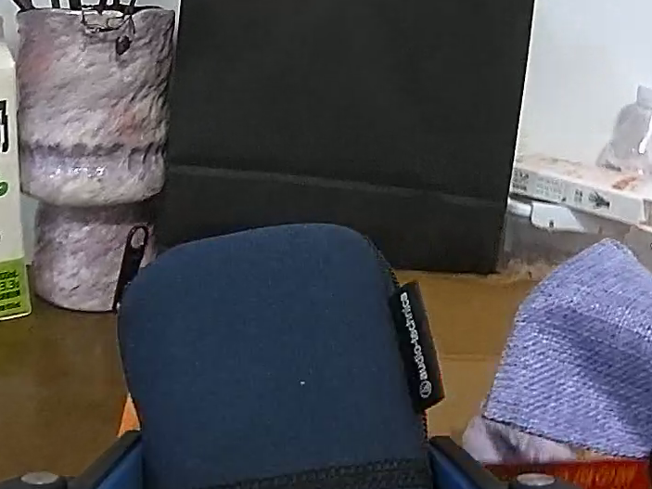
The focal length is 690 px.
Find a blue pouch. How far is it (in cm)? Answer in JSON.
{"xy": [281, 392], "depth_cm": 14.2}
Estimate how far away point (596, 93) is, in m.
0.576
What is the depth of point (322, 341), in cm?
14.9
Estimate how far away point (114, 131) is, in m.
0.489
